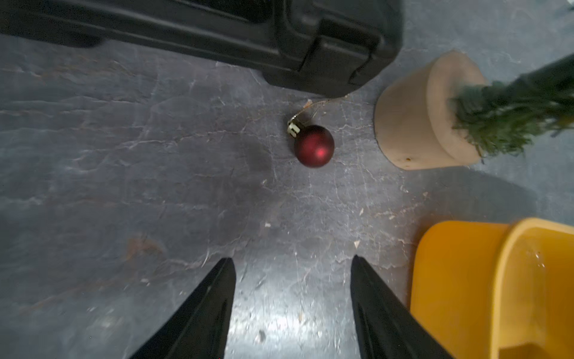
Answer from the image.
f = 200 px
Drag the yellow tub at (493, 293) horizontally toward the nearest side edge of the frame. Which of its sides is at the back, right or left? Left.
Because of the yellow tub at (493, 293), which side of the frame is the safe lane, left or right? Left.
